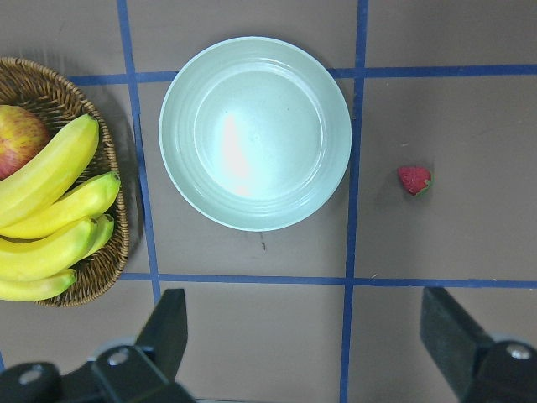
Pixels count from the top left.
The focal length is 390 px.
Need to align with the plate @ (255, 133): what's my horizontal and vertical correction?
=> left by 3.9 centimetres, up by 5.5 centimetres
what is distance of the plate @ (255, 133) to the camera
=> ~41.9 centimetres
